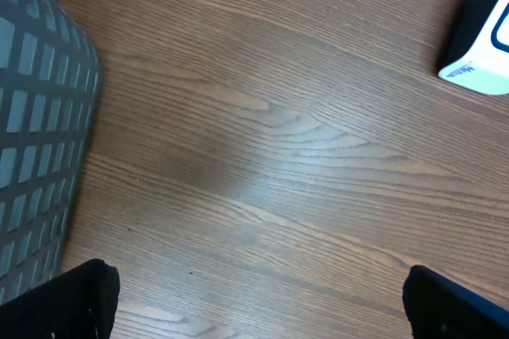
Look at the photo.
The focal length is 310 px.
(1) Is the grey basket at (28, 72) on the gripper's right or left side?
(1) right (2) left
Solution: 2
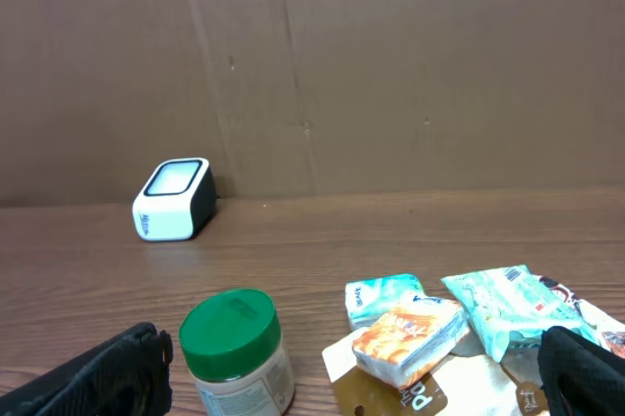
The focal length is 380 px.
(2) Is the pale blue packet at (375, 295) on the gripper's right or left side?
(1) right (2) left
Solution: 1
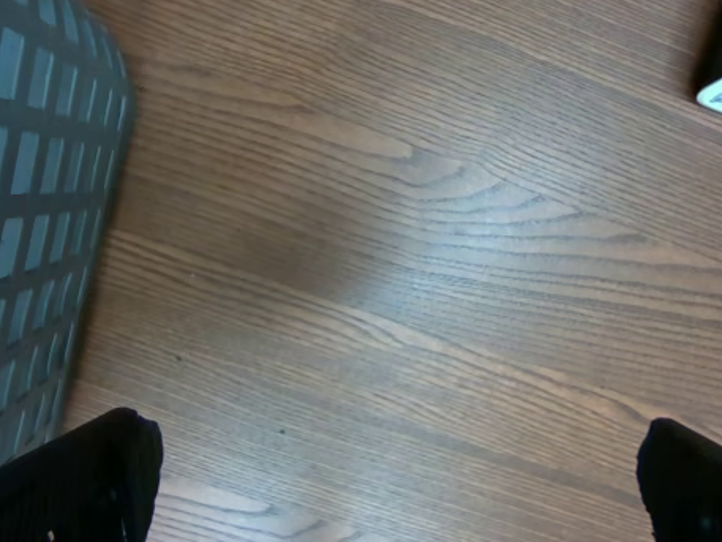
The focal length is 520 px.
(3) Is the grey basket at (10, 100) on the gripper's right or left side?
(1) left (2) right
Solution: 1
